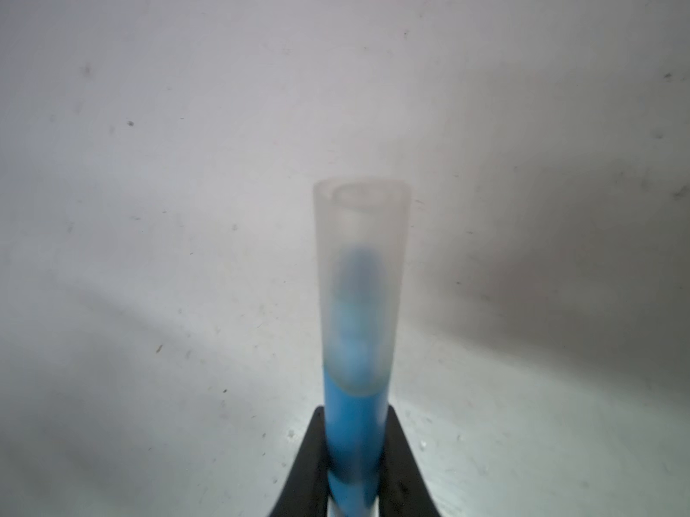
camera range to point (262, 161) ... 21.2 cm
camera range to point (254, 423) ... 19.3 cm
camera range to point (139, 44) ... 27.6 cm
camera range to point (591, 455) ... 13.2 cm
